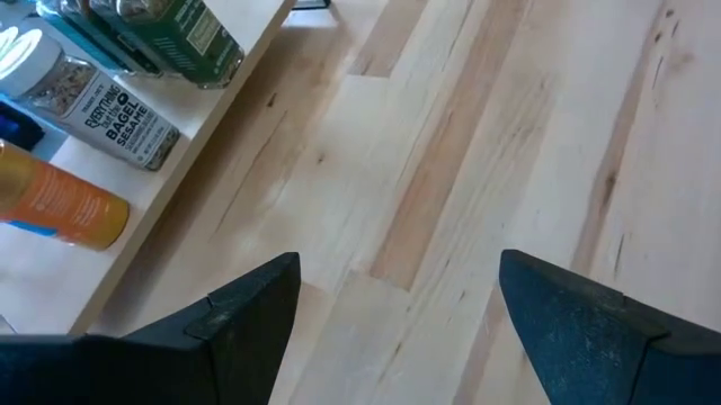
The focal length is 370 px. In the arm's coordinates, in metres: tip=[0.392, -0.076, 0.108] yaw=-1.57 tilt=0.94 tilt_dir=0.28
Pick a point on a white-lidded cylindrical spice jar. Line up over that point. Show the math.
White-lidded cylindrical spice jar: pixel (53, 82)
Where the gripper would land: (454, 338)
Gap right in the picture ≈ -0.211 m
Gap up in the picture ≈ 0.145 m
Picture right, in the arm's axes = (cos(yaw), sin(yaw)) = (cos(-1.57), sin(-1.57)) = (0.001, -1.000)
Picture up, in the arm's axes = (-sin(yaw), cos(yaw)) = (1.000, 0.001)
Move = gap right * picture right + gap up * picture up = -0.211 * (0.001, -1.000) + 0.145 * (1.000, 0.001) = (0.145, 0.211) m
Target = tip + move = (0.392, -0.076) + (0.145, 0.211) = (0.537, 0.135) m
Distance to move = sqrt(0.145^2 + 0.211^2) = 0.256 m
Lined up before moving (within 0.02 m)? 0.256 >= 0.02, so no
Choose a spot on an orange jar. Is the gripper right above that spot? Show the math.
Orange jar: pixel (53, 204)
Where the gripper would land: (454, 338)
Gap right in the picture ≈ -0.237 m
Gap up in the picture ≈ 0.084 m
Picture right, in the arm's axes = (cos(yaw), sin(yaw)) = (cos(-1.57), sin(-1.57)) = (0.001, -1.000)
Picture up, in the arm's axes = (-sin(yaw), cos(yaw)) = (1.000, 0.001)
Move = gap right * picture right + gap up * picture up = -0.237 * (0.001, -1.000) + 0.084 * (1.000, 0.001) = (0.084, 0.237) m
Target = tip + move = (0.392, -0.076) + (0.084, 0.237) = (0.476, 0.161) m
Distance to move = sqrt(0.084^2 + 0.237^2) = 0.251 m
Lined up (within 0.02 m)? 0.251 >= 0.02, so no
